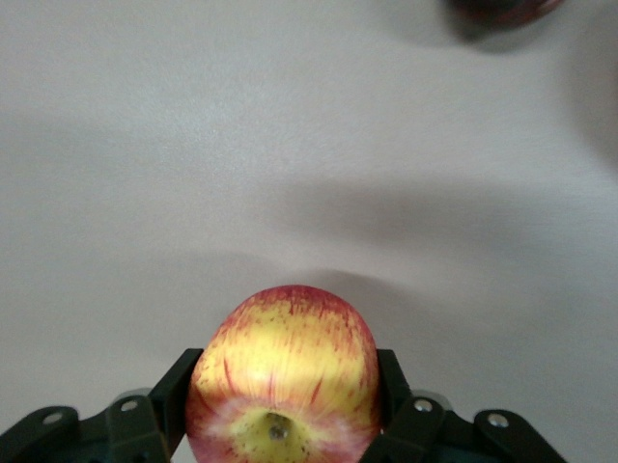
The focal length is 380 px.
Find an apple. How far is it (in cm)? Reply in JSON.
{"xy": [284, 386], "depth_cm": 10.8}
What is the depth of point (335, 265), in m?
0.207
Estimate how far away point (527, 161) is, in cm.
18.7
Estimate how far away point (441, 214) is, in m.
0.196
